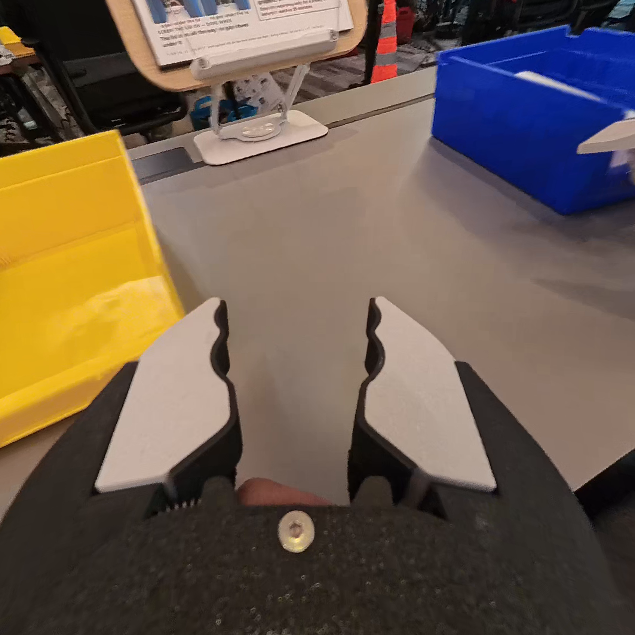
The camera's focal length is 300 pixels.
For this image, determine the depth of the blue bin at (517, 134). 14.4 in
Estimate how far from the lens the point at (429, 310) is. 10.6 in
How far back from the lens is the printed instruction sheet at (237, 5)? 15.3 in
